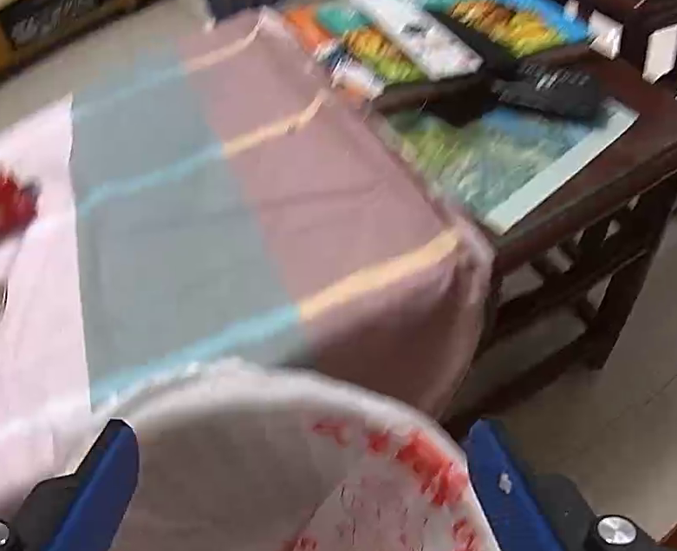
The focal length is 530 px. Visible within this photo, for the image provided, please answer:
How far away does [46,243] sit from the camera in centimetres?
43.9

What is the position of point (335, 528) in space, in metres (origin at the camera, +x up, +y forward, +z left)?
(-0.188, 0.366, 0.000)

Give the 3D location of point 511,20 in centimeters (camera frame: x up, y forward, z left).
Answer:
(27.4, 50.7, -18.8)

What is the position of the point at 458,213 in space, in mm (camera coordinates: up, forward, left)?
(43, 364, -84)

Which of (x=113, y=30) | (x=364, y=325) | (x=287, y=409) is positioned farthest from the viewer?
(x=113, y=30)

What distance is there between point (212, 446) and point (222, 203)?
0.651 feet

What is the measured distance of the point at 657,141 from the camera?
40.2cm

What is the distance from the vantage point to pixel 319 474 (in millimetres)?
337

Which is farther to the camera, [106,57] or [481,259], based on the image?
[106,57]

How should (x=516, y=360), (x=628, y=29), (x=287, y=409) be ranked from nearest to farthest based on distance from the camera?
(x=287, y=409) < (x=628, y=29) < (x=516, y=360)

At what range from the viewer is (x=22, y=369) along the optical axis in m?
0.352

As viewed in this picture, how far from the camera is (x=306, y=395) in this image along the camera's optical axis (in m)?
0.296

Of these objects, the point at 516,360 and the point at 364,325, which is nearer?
the point at 364,325

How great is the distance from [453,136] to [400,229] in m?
0.125

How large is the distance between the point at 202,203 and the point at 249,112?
12.8 cm

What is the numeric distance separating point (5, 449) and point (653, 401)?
32.42 inches

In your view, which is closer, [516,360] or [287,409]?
[287,409]

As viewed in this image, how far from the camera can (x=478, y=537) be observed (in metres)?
0.235

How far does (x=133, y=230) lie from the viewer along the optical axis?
0.425 m

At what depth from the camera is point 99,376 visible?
337 millimetres

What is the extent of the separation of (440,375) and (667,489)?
0.527 m

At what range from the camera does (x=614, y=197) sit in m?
0.387

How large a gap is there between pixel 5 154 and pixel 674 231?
112.8cm
